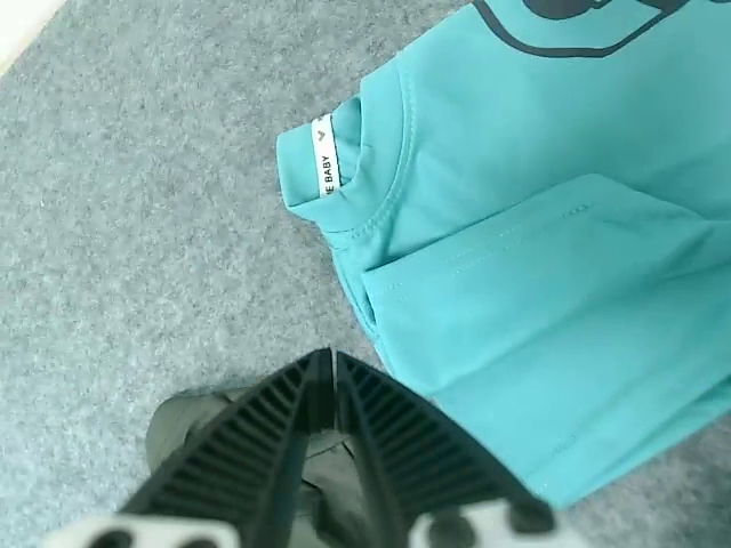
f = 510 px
Q: Tell me the distance from the viewpoint to the teal shirt at (548, 252).
[A] 219 millimeters [B] 148 millimeters [C] 479 millimeters [D] 324 millimeters
A: [A] 219 millimeters
Q: Of point (324, 426) and the table at (138, 171), which lies nearer to the camera?
[A] the table at (138, 171) [B] point (324, 426)
A: [B] point (324, 426)
Q: Is point (403, 115) in front of point (653, 235), as seen from the camera?
[A] No [B] Yes
A: [A] No
Q: Guess how far point (198, 384) is from the lens.
[A] 198 millimeters [B] 298 millimeters
A: [B] 298 millimeters
Q: Could you estimate how far point (687, 467) is from the camera?
[A] 287 millimeters [B] 192 millimeters
A: [B] 192 millimeters
Q: the depth at point (434, 389)?
[A] 484 millimeters [B] 236 millimeters
A: [B] 236 millimeters
